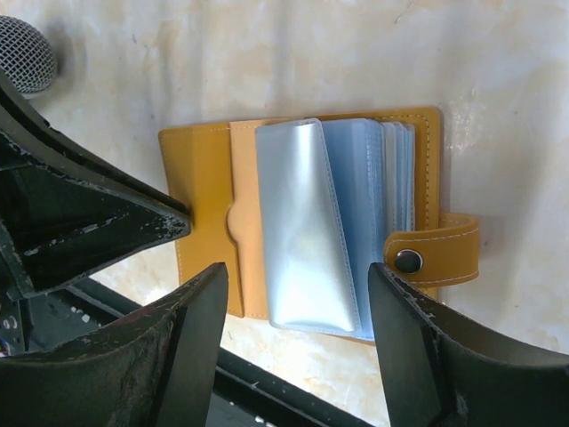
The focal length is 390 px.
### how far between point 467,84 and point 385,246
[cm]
6.7

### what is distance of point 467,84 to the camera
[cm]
13.6

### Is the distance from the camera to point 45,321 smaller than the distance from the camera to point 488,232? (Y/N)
N

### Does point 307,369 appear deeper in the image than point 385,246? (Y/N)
Y

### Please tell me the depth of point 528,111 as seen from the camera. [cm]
12.7

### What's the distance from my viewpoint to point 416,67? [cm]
14.5

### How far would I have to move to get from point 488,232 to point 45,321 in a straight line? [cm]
39.5

